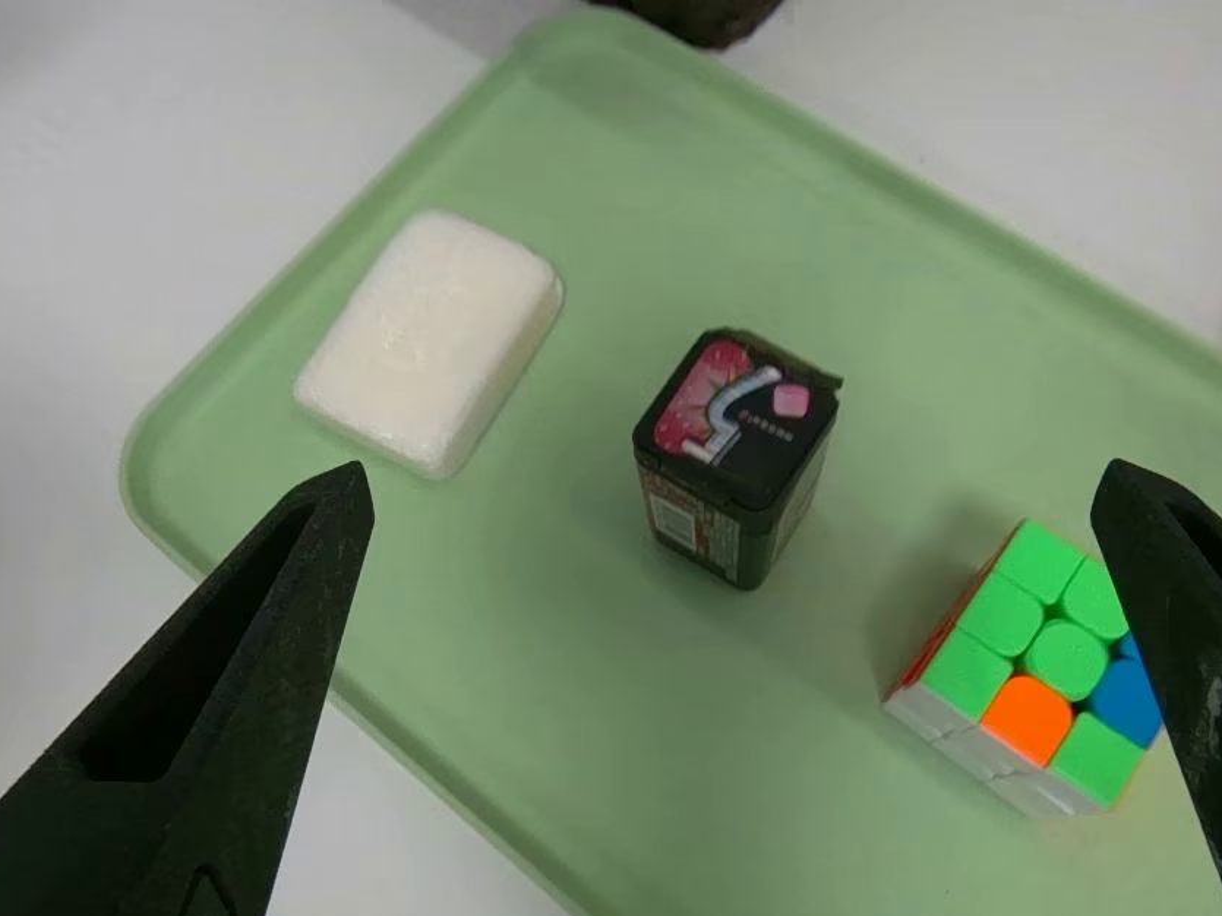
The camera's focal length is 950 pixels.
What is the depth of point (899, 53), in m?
0.379
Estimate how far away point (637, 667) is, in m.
0.306
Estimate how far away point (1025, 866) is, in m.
0.280
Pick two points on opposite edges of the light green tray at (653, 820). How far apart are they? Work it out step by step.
Actual size ≈ 27.5 cm
Opposite edges: (572, 911), (979, 217)
Apparent size = √((979 - 572)² + (911 - 217)²) = 805 px
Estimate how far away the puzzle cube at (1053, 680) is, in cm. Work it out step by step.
Actual size ≈ 5.8 cm
Opposite edges: (951, 608), (1148, 748)
Apparent size = √((1148 - 951)² + (748 - 608)²) = 242 px
Depth = focal length · actual size / apparent size = 950 · 5.8 / 242 = 22.8 cm
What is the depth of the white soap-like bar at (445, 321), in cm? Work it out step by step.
Actual size ≈ 8.6 cm
Opposite edges: (365, 444), (502, 236)
Apparent size = √((502 - 365)² + (444 - 236)²) = 249 px
Depth = focal length · actual size / apparent size = 950 · 8.6 / 249 = 32.8 cm
